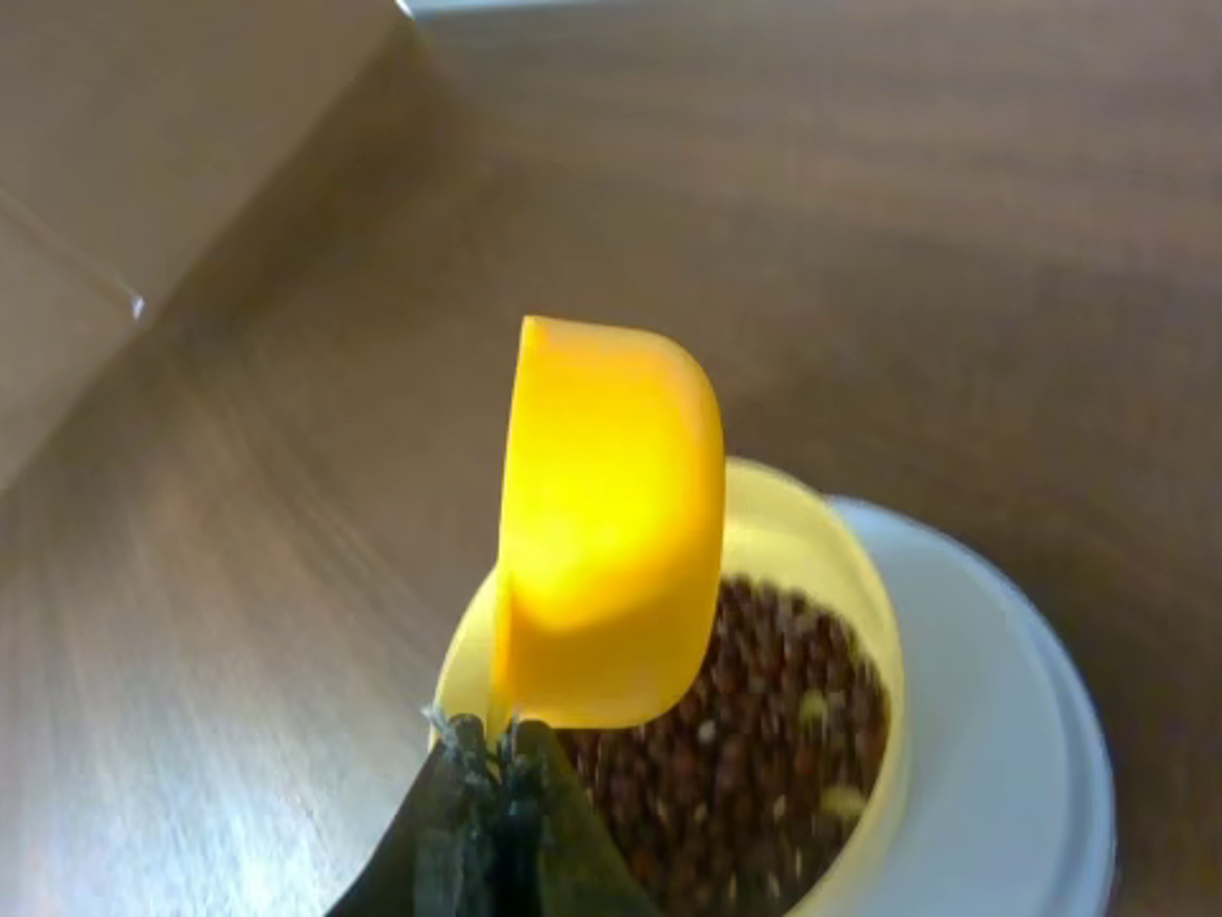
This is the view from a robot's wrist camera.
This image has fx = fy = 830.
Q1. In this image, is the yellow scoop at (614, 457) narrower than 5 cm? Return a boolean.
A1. true

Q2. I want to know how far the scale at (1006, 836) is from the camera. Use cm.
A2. 17.1 cm.

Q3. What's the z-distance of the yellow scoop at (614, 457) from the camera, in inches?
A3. 4.3 in or so.

